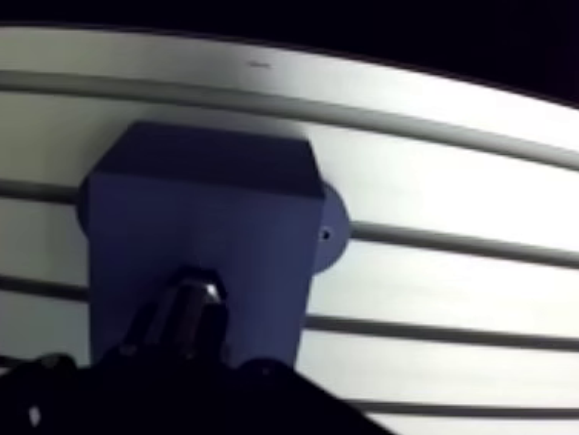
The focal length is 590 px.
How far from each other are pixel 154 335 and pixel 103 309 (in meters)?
0.06

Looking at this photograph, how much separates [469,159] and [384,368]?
0.12m

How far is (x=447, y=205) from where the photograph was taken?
0.853 ft

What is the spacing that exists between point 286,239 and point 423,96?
9.8 centimetres

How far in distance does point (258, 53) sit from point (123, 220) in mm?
93

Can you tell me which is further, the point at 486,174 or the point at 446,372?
the point at 446,372

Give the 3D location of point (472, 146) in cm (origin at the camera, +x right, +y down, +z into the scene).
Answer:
(8.2, -3.2, 25.5)

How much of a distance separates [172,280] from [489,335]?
0.603ft

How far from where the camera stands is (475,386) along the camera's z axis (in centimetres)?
30.0

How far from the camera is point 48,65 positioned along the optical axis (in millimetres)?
229

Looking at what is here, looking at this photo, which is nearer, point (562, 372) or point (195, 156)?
point (195, 156)

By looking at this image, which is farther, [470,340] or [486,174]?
[470,340]

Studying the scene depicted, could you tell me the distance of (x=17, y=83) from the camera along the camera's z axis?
0.781ft

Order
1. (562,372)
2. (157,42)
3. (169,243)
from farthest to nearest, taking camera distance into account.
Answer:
1. (562,372)
2. (157,42)
3. (169,243)

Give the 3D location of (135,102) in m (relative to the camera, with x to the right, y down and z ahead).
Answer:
(-0.064, -0.049, 0.238)

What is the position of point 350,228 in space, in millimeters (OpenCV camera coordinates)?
(26, 5, 250)

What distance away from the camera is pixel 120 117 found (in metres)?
0.24

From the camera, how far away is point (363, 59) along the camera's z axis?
0.772ft

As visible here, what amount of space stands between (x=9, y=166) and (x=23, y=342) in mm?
94

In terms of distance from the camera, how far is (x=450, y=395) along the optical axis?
30.1 centimetres

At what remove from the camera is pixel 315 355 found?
288mm

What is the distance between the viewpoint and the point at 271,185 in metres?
0.19

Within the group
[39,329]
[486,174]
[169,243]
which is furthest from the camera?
[39,329]
